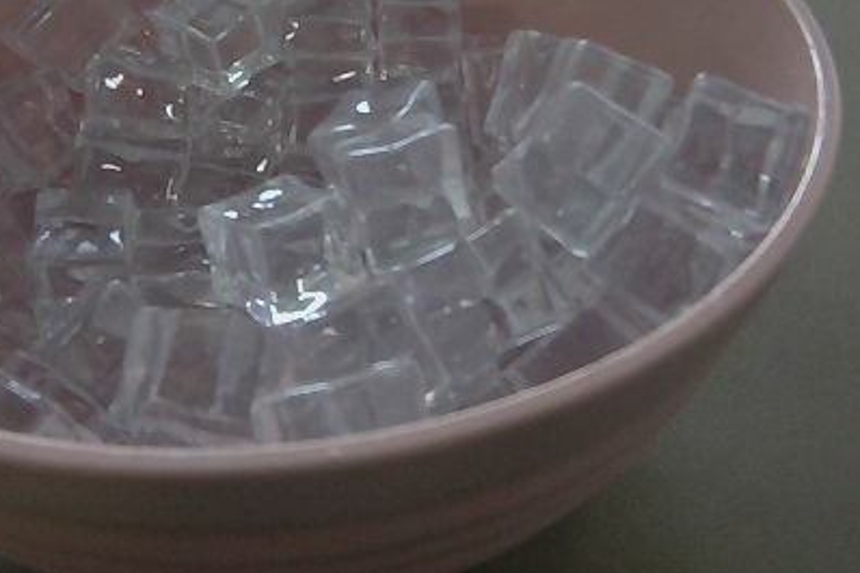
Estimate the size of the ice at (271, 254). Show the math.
Actual size ≈ 2.7 cm
Edge pixels: (213, 272), (343, 232)
Size in the image = √((343 − 213)² + (272 − 232)²) = 136 px
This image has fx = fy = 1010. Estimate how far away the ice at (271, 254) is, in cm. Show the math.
Depth = focal length × actual size ÷ size in the image = 1010 × 2.7 ÷ 136 = 20.1 cm
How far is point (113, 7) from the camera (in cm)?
25.4
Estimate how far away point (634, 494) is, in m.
0.216
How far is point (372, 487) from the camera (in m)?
0.114
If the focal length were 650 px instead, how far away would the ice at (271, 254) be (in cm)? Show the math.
Depth = focal length × actual size ÷ size in the image = 650 × 2.7 ÷ 136 = 12.9 cm
